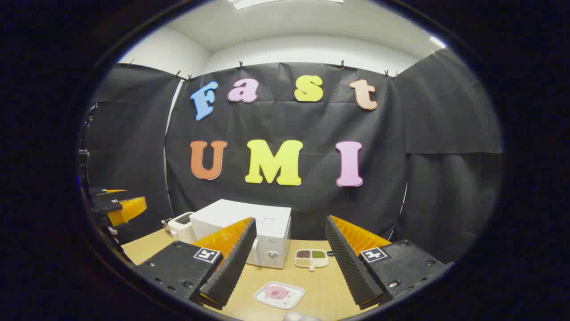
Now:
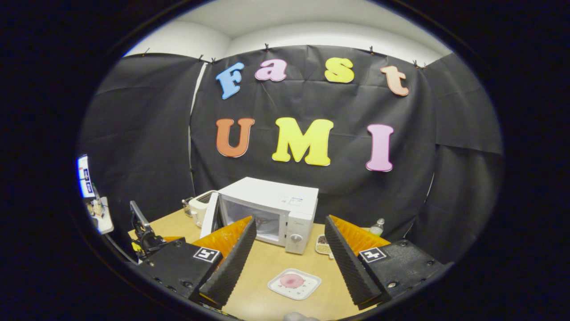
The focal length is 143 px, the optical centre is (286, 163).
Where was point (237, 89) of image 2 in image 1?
[210, 110]
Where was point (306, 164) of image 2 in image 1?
[278, 184]
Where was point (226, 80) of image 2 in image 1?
[200, 100]
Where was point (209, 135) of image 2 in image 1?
[183, 157]
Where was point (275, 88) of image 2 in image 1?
[247, 110]
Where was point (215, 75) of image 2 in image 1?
[190, 94]
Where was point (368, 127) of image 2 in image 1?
[337, 145]
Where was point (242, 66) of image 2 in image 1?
[216, 85]
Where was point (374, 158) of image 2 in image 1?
[344, 174]
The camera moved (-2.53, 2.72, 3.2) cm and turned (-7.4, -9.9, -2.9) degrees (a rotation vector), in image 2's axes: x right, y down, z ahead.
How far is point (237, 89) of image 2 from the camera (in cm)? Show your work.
Same point in image 1: (210, 110)
Lens distortion: too large to triangulate
Depth by eye: about 85.0 cm
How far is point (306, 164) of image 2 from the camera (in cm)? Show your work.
Same point in image 1: (278, 184)
Lens distortion: small
Corrected for the turn = (278, 184) rotated by (7.4, 9.9, 2.9) degrees = (302, 166)
Parallax in x = 302 - 306 = -4 px, too small to triangulate
Depth by eye: about 85.7 cm
